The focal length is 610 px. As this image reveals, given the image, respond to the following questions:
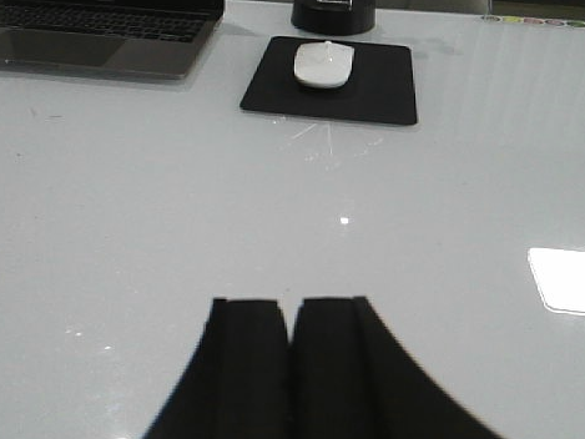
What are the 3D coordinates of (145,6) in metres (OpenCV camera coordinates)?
(-0.188, -0.272, 0.769)

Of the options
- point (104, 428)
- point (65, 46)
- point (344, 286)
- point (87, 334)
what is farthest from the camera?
point (65, 46)

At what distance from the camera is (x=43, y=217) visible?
0.414 meters

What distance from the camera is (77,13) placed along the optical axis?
0.732 metres

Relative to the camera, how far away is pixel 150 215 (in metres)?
0.422

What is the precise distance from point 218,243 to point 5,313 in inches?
5.12

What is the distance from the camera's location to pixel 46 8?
0.744m

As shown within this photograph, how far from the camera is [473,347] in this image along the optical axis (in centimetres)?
34.1

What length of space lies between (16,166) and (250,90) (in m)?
0.230

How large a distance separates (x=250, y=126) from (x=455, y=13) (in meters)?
0.447

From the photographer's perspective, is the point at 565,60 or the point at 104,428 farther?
the point at 565,60

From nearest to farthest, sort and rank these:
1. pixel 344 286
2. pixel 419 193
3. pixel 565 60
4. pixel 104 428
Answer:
pixel 104 428 < pixel 344 286 < pixel 419 193 < pixel 565 60

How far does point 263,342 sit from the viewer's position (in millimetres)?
101

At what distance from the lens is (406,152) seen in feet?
1.682

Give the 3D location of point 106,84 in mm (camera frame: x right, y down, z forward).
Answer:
(-182, -132, 592)

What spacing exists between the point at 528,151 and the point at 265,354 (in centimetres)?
48.1

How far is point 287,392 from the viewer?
0.090 metres

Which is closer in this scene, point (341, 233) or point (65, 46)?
point (341, 233)

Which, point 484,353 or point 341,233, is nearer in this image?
point 484,353

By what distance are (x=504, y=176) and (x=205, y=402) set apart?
0.446m

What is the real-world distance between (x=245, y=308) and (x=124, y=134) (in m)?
0.433

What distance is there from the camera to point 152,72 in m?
0.600

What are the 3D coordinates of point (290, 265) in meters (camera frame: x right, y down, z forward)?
(-0.002, 0.028, 0.388)
